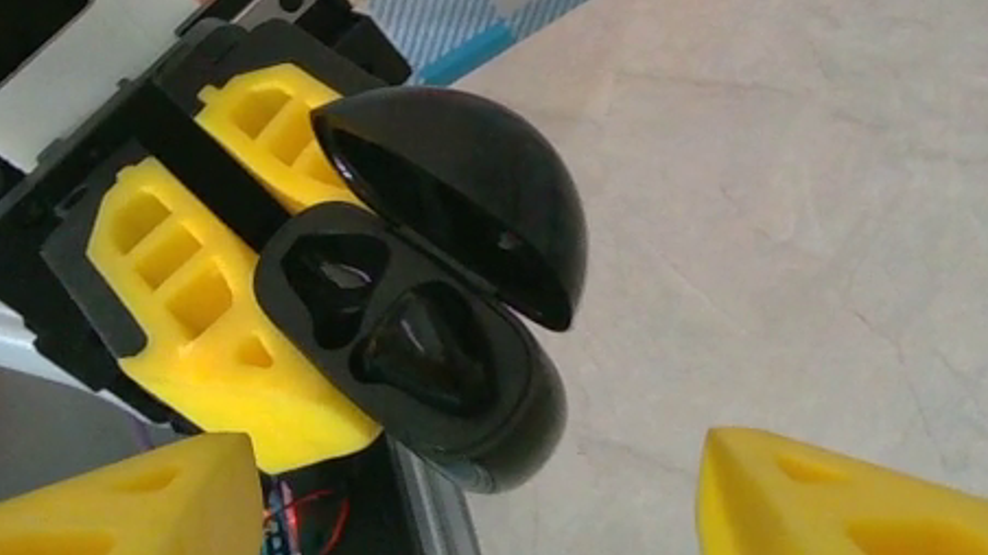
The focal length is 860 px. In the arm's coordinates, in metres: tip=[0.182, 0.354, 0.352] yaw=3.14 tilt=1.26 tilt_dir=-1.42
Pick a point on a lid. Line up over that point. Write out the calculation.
Lid: pixel (444, 164)
Where the gripper would land: (502, 499)
Gap right in the picture ≈ 0.005 m, after correcting for the viewing angle (in raw pixels, the point is left of the landing spot)
Gap up in the picture ≈ 0.029 m
Picture right, in the arm's axes = (cos(yaw), sin(yaw)) = (cos(3.14), sin(3.14)) = (-1.000, 0.002)
Picture up, in the arm's axes = (-sin(yaw), cos(yaw)) = (-0.002, -1.000)
Move = gap right × picture right + gap up × picture up = 0.005 × (-1.000, 0.002) + 0.029 × (-0.002, -1.000) = (-0.005, -0.029) m
Goal = tip + move = (0.182, 0.354) + (-0.005, -0.029) = (0.177, 0.325) m
Distance to move = √((-0.005)² + (-0.029)²) = 0.029 m
Lined up before moving (within 0.02 m)? 0.029 ≥ 0.02, so no
